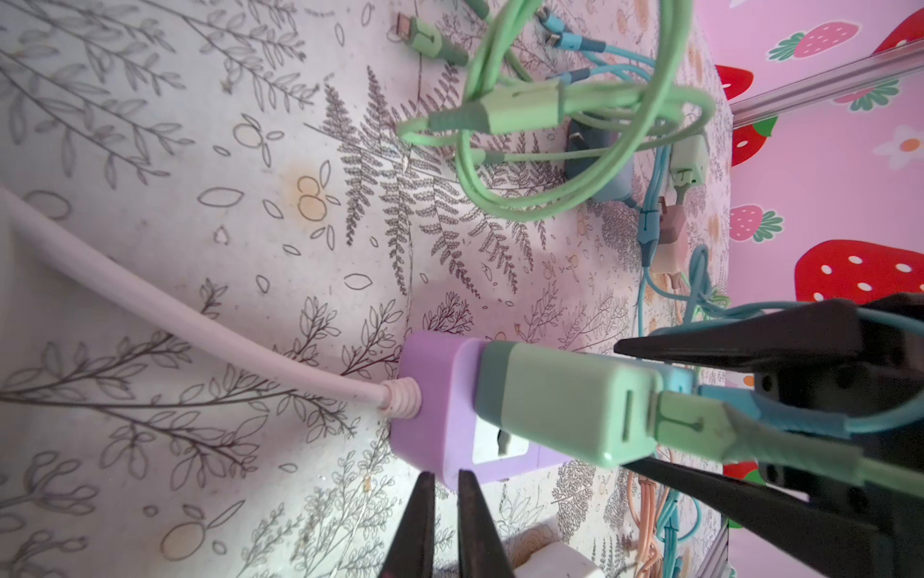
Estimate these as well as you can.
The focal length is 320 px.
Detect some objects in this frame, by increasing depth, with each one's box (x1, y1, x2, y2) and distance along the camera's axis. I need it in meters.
- white plastic object: [0, 186, 420, 417], 0.071 m
- green cable: [654, 392, 924, 498], 0.083 m
- purple power strip: [390, 331, 570, 491], 0.106 m
- white plastic object: [472, 417, 529, 464], 0.118 m
- green cable: [474, 113, 686, 165], 0.155 m
- blue cable: [550, 29, 655, 68], 0.194 m
- blue cable: [637, 146, 671, 337], 0.264 m
- orange cable: [627, 450, 674, 578], 0.268 m
- white plastic object: [650, 223, 689, 275], 0.288 m
- blue cable: [655, 489, 702, 578], 0.327 m

